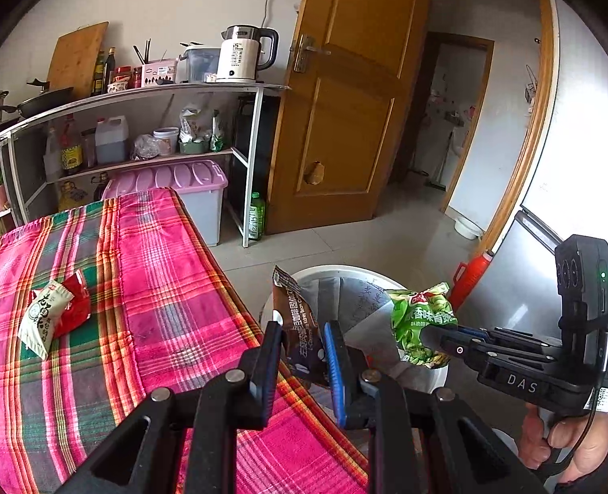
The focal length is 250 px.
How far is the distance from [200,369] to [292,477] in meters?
0.105

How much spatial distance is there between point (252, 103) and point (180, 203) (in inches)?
39.15

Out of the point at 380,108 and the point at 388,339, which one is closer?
the point at 388,339

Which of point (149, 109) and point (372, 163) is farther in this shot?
point (372, 163)

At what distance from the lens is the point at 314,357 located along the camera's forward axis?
103 mm

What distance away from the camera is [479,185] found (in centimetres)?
182.4

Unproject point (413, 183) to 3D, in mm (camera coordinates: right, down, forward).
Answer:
(1359, -806, 2812)

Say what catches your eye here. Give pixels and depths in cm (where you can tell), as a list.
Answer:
- tabletop (172,293): 21.6 cm
- red packet (73,309)
- dark brown wrapper (294,321): 11.9 cm
- pale packet (43,321)

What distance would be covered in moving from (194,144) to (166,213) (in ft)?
2.692

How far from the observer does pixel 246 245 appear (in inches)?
44.46

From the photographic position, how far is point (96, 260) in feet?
0.730

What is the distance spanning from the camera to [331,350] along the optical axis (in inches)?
3.55

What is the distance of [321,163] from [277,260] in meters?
0.517

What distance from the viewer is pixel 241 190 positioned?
1.170m

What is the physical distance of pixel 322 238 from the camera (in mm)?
1329

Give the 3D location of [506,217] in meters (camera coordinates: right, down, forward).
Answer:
(0.904, -0.152, 0.830)

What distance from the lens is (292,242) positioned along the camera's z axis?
124.0 cm

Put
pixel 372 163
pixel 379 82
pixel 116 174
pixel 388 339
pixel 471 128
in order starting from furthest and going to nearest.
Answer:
pixel 471 128, pixel 372 163, pixel 379 82, pixel 116 174, pixel 388 339
